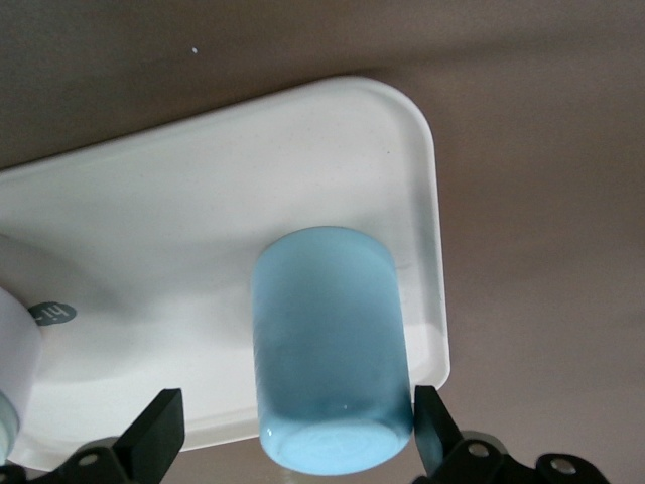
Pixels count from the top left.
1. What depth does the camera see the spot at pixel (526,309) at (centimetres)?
Approximately 23.4 centimetres
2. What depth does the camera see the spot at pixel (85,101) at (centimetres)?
Approximately 14.0 centimetres
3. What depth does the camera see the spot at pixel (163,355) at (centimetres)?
Approximately 23.1 centimetres
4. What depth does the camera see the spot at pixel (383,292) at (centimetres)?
Approximately 16.2 centimetres
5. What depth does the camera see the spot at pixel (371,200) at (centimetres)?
Approximately 17.5 centimetres
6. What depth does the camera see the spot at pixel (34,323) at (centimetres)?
Approximately 19.6 centimetres
